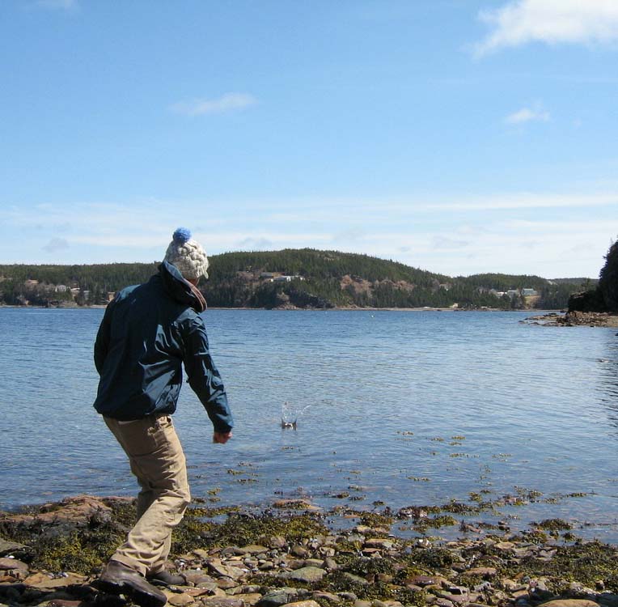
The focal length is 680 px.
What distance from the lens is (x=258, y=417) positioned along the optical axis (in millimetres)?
20781

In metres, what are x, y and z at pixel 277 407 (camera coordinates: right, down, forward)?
(-1.07, 3.49, 22.91)

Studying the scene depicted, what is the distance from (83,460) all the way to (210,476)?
127 inches

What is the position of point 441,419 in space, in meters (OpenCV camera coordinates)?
(3.97, 3.48, 20.45)

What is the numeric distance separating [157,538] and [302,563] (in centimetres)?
238

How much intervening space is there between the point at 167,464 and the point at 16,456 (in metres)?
10.7

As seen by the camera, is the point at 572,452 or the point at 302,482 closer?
the point at 302,482

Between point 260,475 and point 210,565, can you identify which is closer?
point 210,565

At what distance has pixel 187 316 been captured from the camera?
18.5 feet

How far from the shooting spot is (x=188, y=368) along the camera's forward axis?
581cm

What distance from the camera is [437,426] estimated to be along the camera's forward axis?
19.3 metres

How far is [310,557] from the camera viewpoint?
7.90 m

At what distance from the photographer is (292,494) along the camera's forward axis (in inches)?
468

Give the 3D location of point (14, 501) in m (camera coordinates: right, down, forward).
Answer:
(-4.94, 3.31, 11.41)

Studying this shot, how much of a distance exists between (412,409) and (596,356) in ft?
101

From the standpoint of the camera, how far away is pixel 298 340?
70875mm

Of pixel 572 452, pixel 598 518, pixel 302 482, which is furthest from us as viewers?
pixel 572 452

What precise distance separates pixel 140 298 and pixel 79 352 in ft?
155

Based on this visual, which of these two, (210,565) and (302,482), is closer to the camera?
(210,565)

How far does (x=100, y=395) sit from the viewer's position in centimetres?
561

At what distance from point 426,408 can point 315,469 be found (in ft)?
32.3

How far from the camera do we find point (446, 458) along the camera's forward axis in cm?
1492

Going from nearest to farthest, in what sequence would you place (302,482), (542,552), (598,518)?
(542,552) < (598,518) < (302,482)
